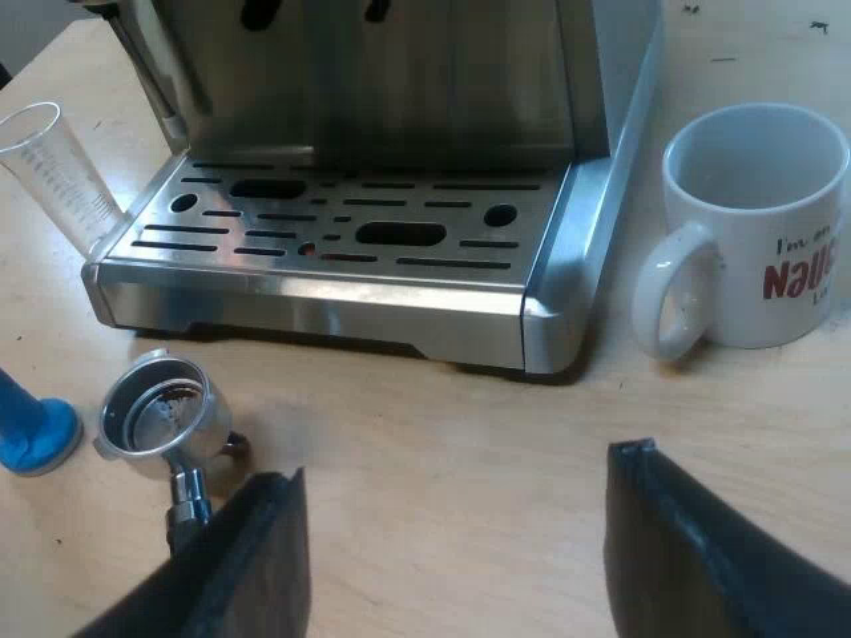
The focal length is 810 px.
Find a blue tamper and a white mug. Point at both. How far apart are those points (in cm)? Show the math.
Blue tamper: pixel (33, 433), depth: about 47.9 cm
White mug: pixel (758, 226), depth: about 35.8 cm
Offset in the image plane: about 39.1 cm
Depth offset = 47.9 - 35.8 = 12.1 cm
Straight-line distance = sqrt(offset in the image plane^2 + depth offset^2) = sqrt(39.1^2 + 12.1^2) = 40.9 cm
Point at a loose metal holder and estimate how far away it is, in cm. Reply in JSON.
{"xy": [157, 410], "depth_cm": 43.3}
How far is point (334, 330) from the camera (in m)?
0.464
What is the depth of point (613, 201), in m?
0.468
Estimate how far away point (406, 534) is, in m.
0.400
